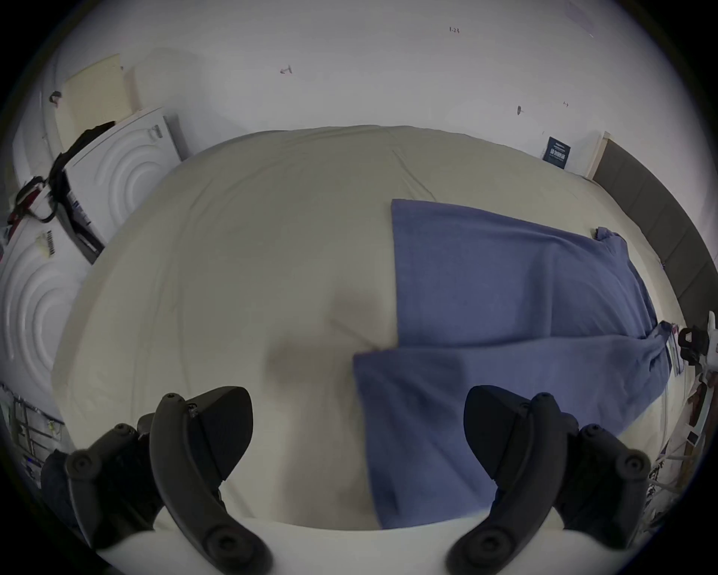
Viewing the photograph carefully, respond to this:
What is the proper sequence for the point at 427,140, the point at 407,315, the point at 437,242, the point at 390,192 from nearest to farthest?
the point at 407,315 → the point at 437,242 → the point at 390,192 → the point at 427,140

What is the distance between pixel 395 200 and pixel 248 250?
0.29 metres

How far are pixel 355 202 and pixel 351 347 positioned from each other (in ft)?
0.95

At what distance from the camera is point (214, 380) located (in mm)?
207

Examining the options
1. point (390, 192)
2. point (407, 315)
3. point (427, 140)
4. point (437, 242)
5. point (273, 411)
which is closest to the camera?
point (273, 411)

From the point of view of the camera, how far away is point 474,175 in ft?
1.73

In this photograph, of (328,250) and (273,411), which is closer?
(273,411)

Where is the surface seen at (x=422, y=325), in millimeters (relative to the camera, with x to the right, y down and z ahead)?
(78, 46, 256)

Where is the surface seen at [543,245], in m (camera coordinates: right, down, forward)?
(0.392, -0.093, 0.337)

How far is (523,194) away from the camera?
0.48m

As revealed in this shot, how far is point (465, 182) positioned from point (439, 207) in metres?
0.20

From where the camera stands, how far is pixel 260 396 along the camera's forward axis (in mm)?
202

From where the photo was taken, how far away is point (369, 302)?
269mm

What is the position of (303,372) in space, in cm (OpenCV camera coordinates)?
(-6.3, 9.3, 21.9)

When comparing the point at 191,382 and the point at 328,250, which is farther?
the point at 328,250

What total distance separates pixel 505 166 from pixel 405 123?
44.0cm

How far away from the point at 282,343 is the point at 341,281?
11.3 centimetres

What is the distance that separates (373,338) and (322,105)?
2.991 ft

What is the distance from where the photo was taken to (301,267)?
0.30 m

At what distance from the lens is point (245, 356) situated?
8.93 inches

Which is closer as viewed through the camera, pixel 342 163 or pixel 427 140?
pixel 342 163

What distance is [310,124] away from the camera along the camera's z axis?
71.6cm

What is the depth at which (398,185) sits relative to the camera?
1.455ft
